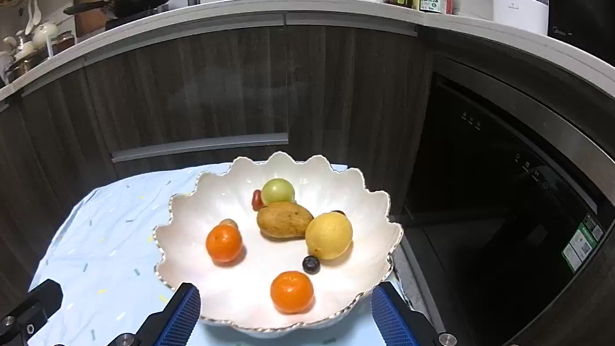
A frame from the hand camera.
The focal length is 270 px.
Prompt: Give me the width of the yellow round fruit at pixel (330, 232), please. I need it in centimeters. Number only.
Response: 5.5

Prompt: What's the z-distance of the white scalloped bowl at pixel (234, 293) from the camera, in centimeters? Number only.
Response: 29.4

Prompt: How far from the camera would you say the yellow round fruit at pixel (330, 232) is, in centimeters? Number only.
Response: 29.7

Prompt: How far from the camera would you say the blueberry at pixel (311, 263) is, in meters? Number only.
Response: 0.311

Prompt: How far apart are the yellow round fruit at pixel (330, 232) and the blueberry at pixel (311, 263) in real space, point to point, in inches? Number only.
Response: 1.8

